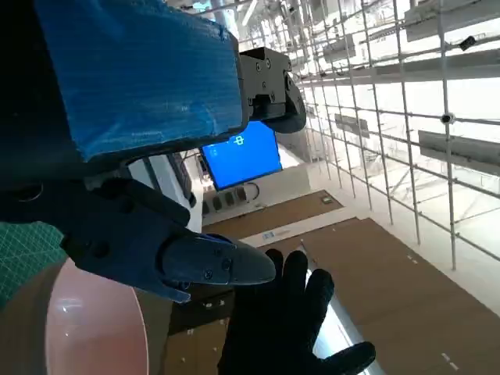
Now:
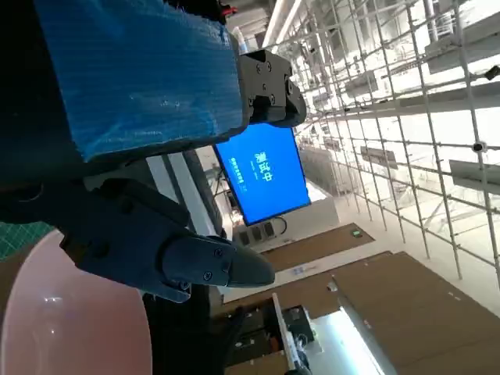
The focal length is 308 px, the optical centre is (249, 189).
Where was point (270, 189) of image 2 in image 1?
[243, 154]
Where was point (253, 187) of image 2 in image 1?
[224, 151]
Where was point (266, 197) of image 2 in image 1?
[238, 162]
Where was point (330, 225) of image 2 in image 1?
[301, 191]
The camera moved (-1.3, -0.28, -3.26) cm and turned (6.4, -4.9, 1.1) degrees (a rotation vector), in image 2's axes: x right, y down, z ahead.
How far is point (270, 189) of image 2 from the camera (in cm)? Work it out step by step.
Same point in image 1: (243, 154)
Lens distortion: small
Without the rotation = (243, 154) rotated by (-6.4, 4.9, -1.1) degrees = (269, 188)
Parallax in x = 269 - 270 = -1 px, too small to triangulate
Estimated depth ≈ 144.4 cm
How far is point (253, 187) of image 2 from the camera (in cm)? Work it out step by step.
Same point in image 1: (224, 151)
Lens distortion: small
Without the rotation = (224, 151) rotated by (-6.4, 4.9, -1.1) degrees = (250, 186)
Parallax in x = 250 - 253 = -3 px, too small to triangulate
Estimated depth ≈ 143.7 cm
